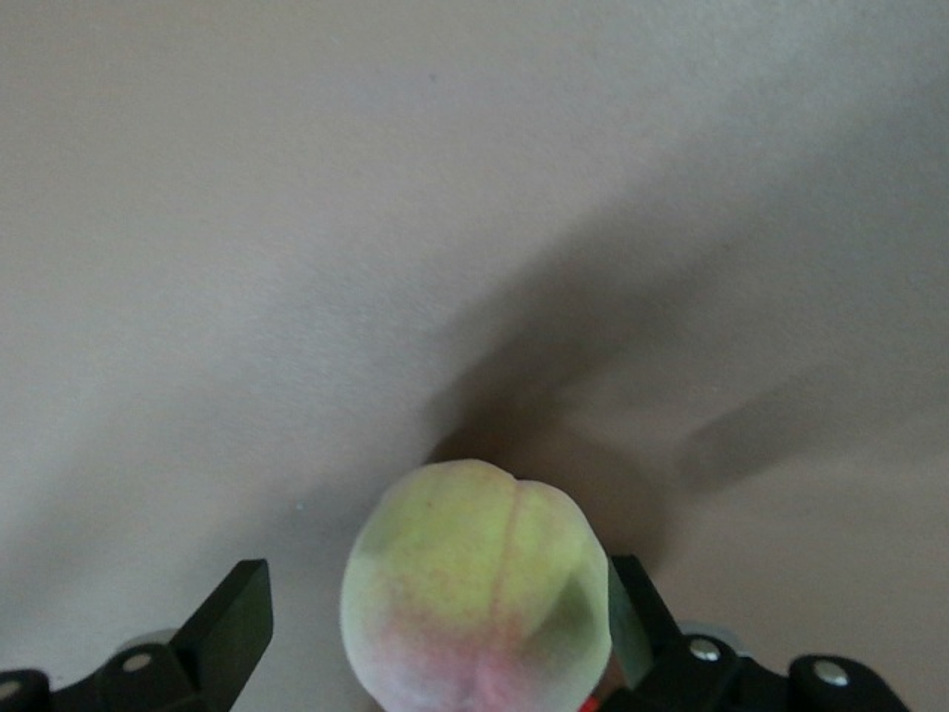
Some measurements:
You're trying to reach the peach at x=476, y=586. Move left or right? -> Right
